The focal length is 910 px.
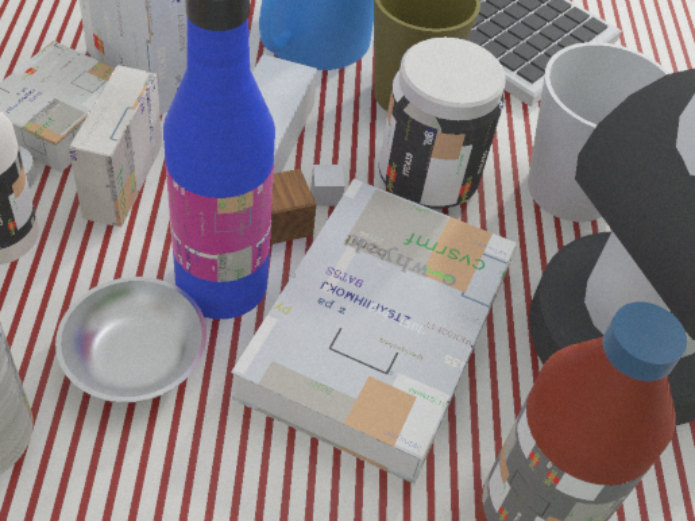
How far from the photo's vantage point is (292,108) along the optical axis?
0.645 m

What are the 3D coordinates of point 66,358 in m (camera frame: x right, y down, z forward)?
(-0.163, 0.057, 0.528)

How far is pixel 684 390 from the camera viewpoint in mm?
534

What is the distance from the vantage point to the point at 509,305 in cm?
60.4

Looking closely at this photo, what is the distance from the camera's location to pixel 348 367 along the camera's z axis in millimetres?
526

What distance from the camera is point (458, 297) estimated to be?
56.5 centimetres

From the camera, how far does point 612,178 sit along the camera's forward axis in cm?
48.6

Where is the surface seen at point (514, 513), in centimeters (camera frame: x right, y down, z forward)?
(8.4, 12.7, 46.2)

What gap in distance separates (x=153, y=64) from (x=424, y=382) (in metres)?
0.301

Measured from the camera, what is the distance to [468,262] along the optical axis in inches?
22.97

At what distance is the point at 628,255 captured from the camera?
0.508 meters

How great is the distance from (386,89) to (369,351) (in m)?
0.242

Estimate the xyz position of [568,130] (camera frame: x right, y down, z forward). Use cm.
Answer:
(14.3, -8.4, 58.6)

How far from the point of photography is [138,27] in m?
0.629
